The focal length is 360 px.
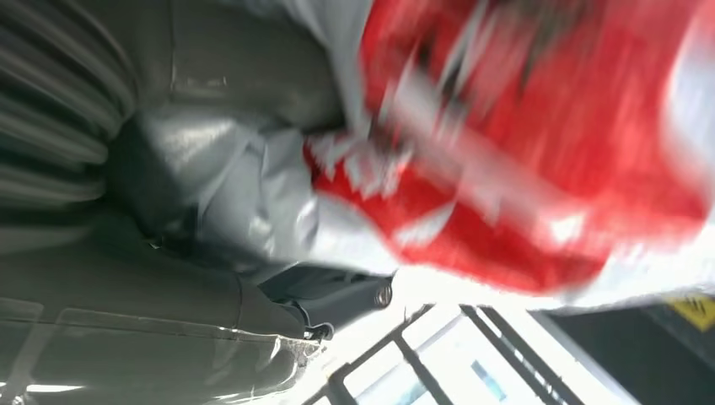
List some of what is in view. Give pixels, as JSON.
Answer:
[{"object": "bag", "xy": [523, 152]}]

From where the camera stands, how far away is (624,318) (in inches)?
9.72
